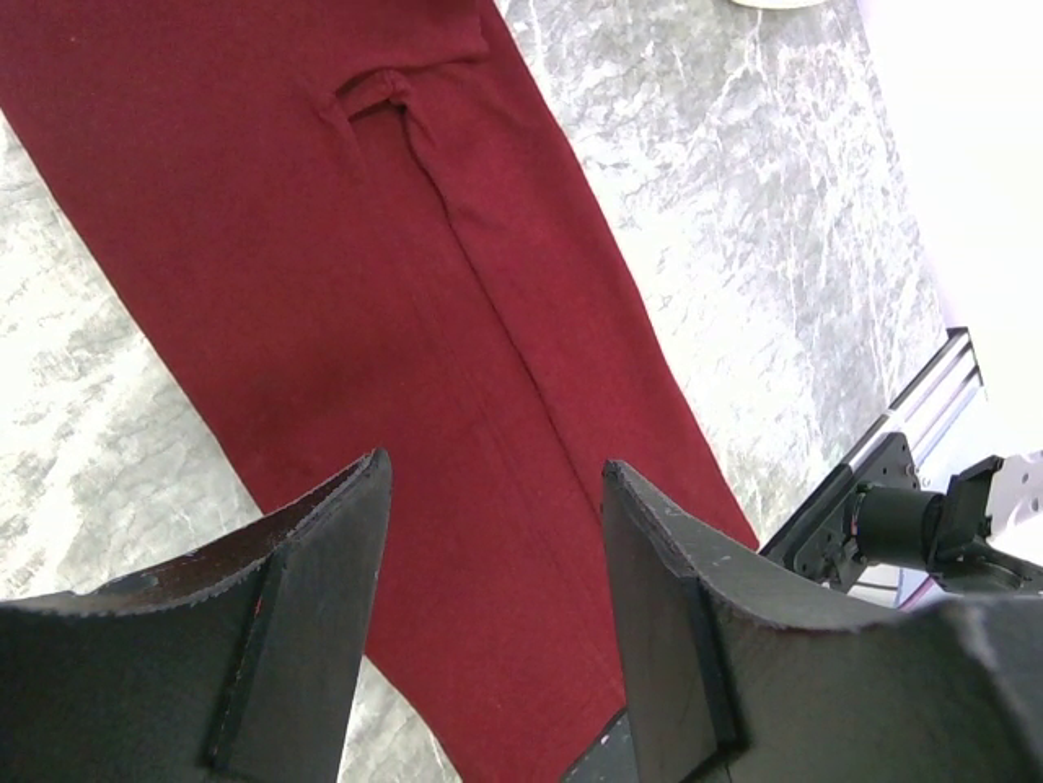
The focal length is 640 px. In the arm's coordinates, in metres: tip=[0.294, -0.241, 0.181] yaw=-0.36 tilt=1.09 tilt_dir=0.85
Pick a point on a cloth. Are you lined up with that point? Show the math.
Cloth: pixel (331, 199)
Spot straight below the gripper: (302, 462)
Error right in the picture ≈ 0.005 m
Error up in the picture ≈ 0.120 m
Picture right, in the arm's axes = (cos(yaw), sin(yaw)) = (cos(-0.36), sin(-0.36)) = (0.936, -0.352)
Picture up, in the arm's axes = (-sin(yaw), cos(yaw)) = (0.352, 0.936)
Move = error right × picture right + error up × picture up = 0.005 × (0.936, -0.352) + 0.120 × (0.352, 0.936) = (0.047, 0.111) m
New position = tip + move = (0.294, -0.241) + (0.047, 0.111) = (0.341, -0.130) m
Distance to move = √(0.047² + 0.111²) = 0.121 m
Lined up (within 0.02 m)? 0.121 ≥ 0.02, so no
